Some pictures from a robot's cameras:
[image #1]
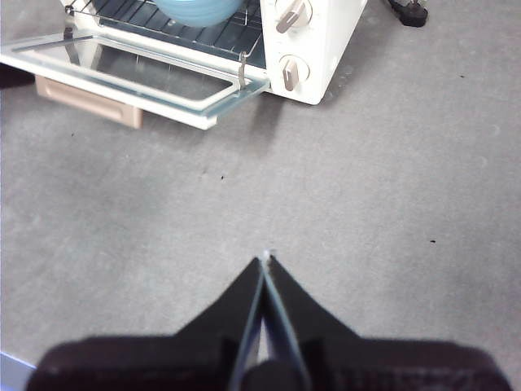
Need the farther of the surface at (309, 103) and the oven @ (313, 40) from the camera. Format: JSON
{"estimate": "surface at (309, 103)"}
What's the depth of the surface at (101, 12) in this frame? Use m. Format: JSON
{"estimate_m": 0.481}
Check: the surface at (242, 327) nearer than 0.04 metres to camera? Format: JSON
{"estimate": false}
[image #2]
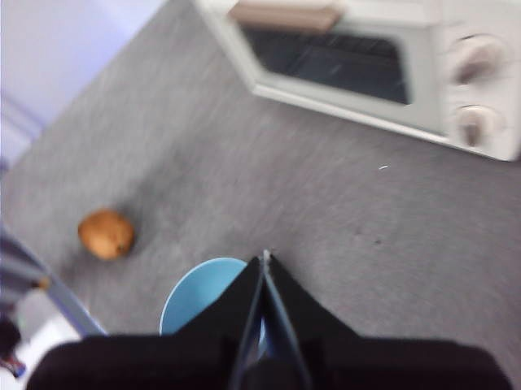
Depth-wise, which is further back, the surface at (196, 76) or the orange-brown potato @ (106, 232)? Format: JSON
{"estimate": "surface at (196, 76)"}
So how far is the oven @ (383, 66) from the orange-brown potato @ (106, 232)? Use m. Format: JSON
{"estimate_m": 0.393}
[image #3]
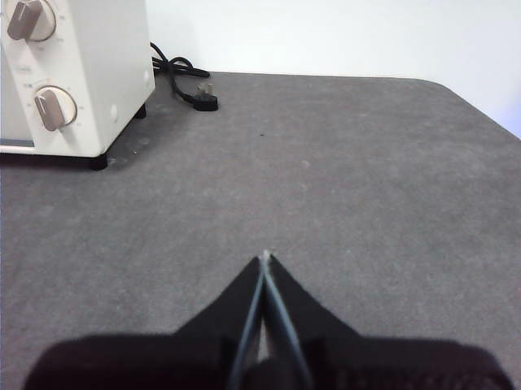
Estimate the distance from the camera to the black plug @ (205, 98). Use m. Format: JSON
{"estimate_m": 0.549}
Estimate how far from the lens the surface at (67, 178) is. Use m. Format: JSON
{"estimate_m": 0.374}
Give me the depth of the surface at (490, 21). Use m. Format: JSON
{"estimate_m": 0.675}
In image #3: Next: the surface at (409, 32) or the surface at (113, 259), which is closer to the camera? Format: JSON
{"estimate": "surface at (113, 259)"}
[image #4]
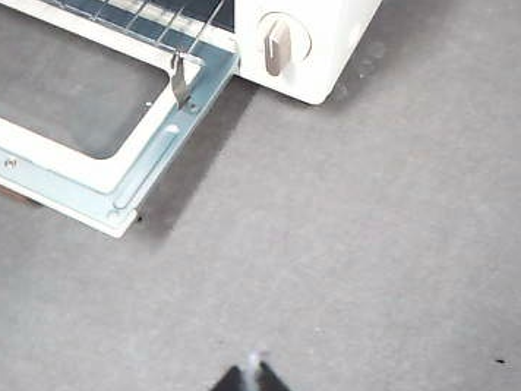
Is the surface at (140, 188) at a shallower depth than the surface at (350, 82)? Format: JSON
{"estimate": true}
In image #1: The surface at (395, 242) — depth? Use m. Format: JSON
{"estimate_m": 0.396}
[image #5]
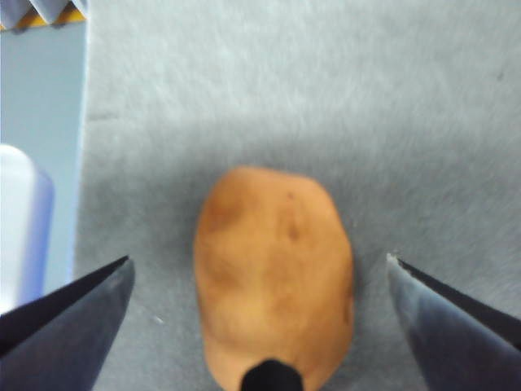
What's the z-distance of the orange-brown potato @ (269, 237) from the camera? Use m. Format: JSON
{"estimate_m": 0.119}
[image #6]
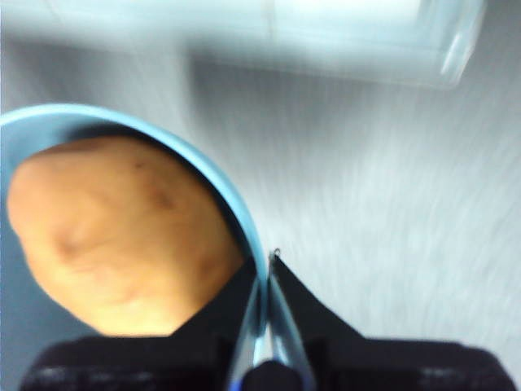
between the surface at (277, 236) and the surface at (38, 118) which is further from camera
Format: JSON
{"estimate": "surface at (277, 236)"}
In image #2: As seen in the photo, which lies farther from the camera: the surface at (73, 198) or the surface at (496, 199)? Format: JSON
{"estimate": "surface at (73, 198)"}
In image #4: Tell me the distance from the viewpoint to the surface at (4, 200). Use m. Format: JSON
{"estimate_m": 0.448}
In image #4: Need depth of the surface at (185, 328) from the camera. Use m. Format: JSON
{"estimate_m": 0.404}
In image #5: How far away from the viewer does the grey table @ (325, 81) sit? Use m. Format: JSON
{"estimate_m": 0.221}
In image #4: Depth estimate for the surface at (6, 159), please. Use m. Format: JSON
{"estimate_m": 0.408}
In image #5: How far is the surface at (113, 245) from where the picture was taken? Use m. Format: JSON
{"estimate_m": 0.188}
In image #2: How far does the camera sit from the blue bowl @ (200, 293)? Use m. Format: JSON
{"estimate_m": 0.405}
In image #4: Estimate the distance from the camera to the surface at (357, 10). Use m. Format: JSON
{"estimate_m": 0.448}
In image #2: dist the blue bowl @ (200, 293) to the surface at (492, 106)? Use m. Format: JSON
{"estimate_m": 0.334}
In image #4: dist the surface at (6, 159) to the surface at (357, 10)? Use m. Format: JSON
{"estimate_m": 0.244}
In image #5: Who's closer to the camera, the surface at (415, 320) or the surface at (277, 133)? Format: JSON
{"estimate": "surface at (415, 320)"}
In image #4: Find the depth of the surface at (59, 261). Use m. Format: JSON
{"estimate_m": 0.425}
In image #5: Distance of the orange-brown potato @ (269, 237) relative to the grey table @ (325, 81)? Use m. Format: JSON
{"estimate_m": 0.136}
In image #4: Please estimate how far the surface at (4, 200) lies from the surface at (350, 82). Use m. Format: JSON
{"estimate_m": 0.266}
